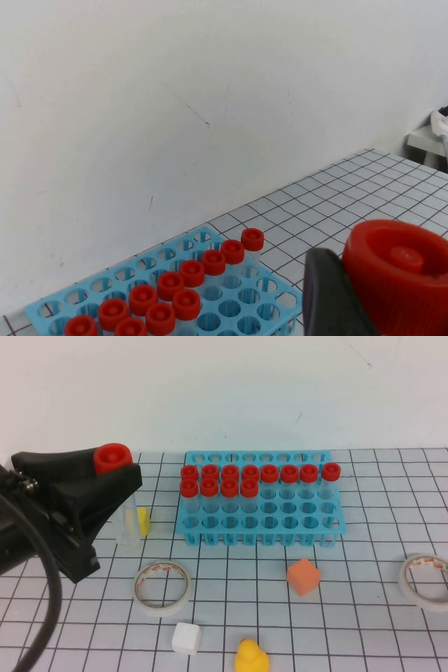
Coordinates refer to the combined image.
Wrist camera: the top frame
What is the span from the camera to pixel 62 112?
503mm

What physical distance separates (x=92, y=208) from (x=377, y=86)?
671mm

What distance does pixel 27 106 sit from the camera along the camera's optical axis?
47.4 cm

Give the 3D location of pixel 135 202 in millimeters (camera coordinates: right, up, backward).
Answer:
(-133, -46, -629)

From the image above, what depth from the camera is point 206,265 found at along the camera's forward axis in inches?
19.37

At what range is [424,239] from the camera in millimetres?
109

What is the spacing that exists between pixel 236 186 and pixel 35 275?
352 mm

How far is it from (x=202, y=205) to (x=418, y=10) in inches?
25.51

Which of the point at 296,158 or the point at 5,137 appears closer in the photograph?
the point at 5,137

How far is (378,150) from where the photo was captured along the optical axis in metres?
1.066

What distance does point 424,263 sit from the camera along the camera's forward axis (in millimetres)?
107

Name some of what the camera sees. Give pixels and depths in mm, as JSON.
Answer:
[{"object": "cap", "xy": [400, 275], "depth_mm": 94}]

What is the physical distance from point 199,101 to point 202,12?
0.124 metres

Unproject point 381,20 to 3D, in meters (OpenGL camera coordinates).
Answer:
(0.309, 0.300, -0.854)

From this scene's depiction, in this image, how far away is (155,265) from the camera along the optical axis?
55.9cm

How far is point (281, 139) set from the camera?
0.796 meters

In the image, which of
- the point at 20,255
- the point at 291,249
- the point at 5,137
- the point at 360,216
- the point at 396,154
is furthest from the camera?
the point at 396,154

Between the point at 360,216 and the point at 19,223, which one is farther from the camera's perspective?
the point at 360,216
